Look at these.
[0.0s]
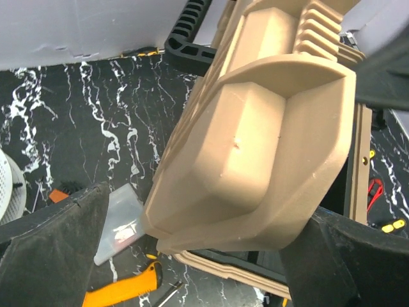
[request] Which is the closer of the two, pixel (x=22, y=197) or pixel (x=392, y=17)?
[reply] Pixel (x=22, y=197)
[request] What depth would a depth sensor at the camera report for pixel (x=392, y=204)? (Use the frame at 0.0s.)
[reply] 62.9 cm
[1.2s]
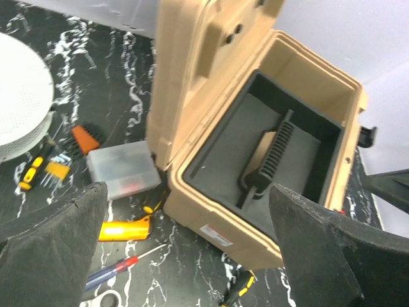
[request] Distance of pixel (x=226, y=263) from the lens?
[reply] 53.3 cm
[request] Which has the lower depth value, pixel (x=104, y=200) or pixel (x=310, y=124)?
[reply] Pixel (x=104, y=200)
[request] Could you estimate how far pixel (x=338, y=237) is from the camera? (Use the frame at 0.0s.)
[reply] 8.2 cm
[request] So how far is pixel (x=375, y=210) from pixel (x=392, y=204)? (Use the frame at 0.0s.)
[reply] 5.3 cm
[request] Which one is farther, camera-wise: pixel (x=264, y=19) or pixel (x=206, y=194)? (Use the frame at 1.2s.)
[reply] Pixel (x=264, y=19)
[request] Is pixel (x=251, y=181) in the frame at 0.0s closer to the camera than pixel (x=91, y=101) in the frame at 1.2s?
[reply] Yep
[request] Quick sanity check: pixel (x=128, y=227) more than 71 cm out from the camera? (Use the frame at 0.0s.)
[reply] Nope
